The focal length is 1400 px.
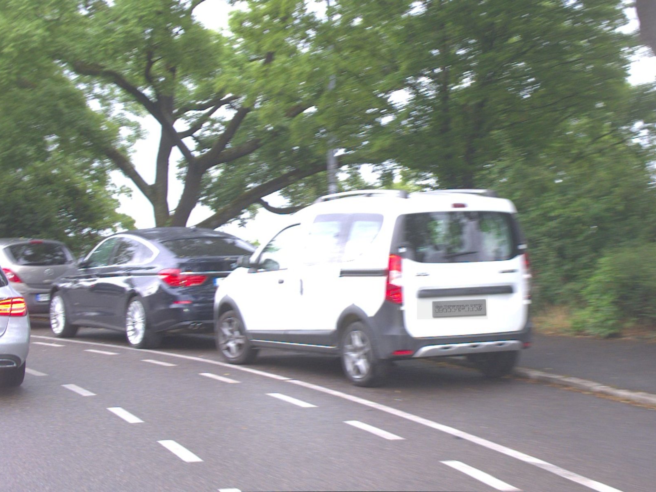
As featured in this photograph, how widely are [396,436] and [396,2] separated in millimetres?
13528

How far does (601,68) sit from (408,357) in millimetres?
10123

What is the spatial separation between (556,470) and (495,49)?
12545 mm

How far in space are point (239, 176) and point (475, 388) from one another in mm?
19277

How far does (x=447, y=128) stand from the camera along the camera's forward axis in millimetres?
21519

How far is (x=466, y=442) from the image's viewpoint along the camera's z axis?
33.0ft

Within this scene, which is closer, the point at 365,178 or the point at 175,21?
the point at 175,21

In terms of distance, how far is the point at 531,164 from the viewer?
18261 millimetres

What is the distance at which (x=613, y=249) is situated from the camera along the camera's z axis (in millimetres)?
18173

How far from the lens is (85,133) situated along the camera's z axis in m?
30.9

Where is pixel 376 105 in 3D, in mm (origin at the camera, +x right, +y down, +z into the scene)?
(731, -2122, 21359)

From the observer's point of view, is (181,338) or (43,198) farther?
(43,198)

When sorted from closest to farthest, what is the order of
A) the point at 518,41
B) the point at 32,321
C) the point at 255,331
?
the point at 32,321, the point at 255,331, the point at 518,41

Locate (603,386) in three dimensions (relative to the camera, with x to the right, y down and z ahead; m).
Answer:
(2.52, 1.27, 12.78)

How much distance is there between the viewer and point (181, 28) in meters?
25.4

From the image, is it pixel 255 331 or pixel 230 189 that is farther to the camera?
pixel 230 189

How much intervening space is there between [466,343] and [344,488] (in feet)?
14.8

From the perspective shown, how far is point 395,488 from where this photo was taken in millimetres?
8345

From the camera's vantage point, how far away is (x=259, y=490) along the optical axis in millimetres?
8385

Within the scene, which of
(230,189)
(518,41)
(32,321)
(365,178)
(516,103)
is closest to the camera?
(32,321)

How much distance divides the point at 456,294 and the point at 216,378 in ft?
9.83

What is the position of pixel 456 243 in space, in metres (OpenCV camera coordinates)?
(1.18, -0.02, 12.82)

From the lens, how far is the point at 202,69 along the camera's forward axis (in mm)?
27982
